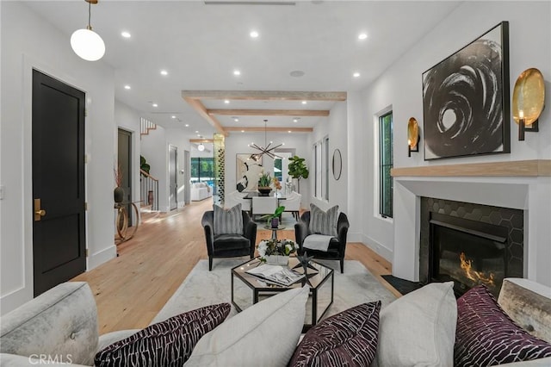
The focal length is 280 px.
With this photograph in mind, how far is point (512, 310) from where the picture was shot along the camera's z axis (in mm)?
1128

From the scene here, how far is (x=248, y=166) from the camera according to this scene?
11.1 meters

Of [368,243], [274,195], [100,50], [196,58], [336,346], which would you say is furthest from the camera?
[274,195]

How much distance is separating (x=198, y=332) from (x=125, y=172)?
6950 millimetres

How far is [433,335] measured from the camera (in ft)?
2.65

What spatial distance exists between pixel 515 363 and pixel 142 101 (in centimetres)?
717

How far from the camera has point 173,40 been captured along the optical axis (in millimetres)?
3561

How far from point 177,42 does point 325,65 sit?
2.14 metres

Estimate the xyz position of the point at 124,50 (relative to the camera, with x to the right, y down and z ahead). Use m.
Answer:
(-2.05, -1.80, 3.85)

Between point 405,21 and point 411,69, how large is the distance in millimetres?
768

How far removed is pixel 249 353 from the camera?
29.6 inches

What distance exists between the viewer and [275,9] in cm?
290

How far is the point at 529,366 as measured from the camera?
0.66 meters

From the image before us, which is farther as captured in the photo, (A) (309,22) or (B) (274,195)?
(B) (274,195)

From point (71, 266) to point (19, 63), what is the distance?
238cm

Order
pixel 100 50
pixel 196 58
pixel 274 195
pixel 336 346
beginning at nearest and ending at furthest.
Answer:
1. pixel 336 346
2. pixel 100 50
3. pixel 196 58
4. pixel 274 195

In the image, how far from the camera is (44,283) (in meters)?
3.17

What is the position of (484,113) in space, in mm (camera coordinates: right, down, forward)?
(1805, -607, 2455)

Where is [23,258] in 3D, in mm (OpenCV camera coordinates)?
(-2533, 749, 2855)

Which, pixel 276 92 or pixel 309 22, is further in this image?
pixel 276 92

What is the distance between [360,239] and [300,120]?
458 cm

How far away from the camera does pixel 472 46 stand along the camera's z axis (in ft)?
8.45

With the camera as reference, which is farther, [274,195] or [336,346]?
[274,195]
